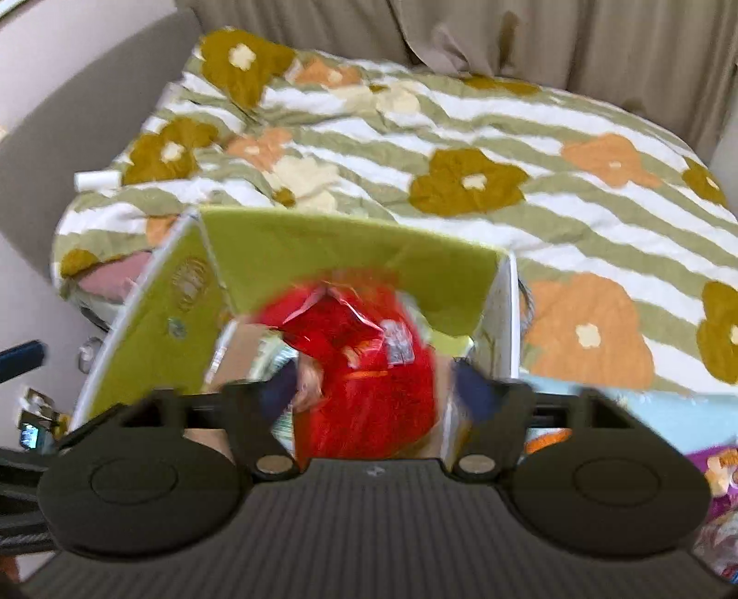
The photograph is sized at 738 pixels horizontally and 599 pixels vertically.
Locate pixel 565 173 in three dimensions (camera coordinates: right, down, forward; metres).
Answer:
(0.421, -0.249, 0.637)

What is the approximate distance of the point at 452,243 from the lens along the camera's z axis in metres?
0.21

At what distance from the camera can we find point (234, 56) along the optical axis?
76.8cm

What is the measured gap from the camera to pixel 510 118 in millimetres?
761

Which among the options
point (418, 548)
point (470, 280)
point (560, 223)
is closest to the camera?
point (418, 548)

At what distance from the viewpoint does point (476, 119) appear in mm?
789

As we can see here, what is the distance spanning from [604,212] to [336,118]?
688 millimetres

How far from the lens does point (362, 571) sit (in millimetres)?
34

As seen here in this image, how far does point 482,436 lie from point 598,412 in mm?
36

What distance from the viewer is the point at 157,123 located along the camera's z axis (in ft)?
2.63

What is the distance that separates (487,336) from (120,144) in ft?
3.90

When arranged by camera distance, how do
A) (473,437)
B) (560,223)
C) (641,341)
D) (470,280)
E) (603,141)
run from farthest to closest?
(603,141)
(560,223)
(641,341)
(470,280)
(473,437)

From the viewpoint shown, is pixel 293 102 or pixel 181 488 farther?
pixel 293 102

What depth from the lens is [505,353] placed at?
0.576ft

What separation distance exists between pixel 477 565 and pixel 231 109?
108.1cm

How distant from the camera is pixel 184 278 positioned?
24.7 centimetres

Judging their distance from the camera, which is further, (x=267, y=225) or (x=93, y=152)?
(x=93, y=152)

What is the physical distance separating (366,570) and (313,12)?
1419mm

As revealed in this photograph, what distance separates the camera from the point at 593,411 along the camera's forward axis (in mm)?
73

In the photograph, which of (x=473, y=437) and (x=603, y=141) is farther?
(x=603, y=141)

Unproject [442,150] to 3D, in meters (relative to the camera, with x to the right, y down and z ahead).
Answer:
(0.158, -0.311, 0.728)

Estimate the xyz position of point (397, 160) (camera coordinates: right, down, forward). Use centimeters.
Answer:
(5.6, -28.2, 72.2)

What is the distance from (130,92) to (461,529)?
1319mm
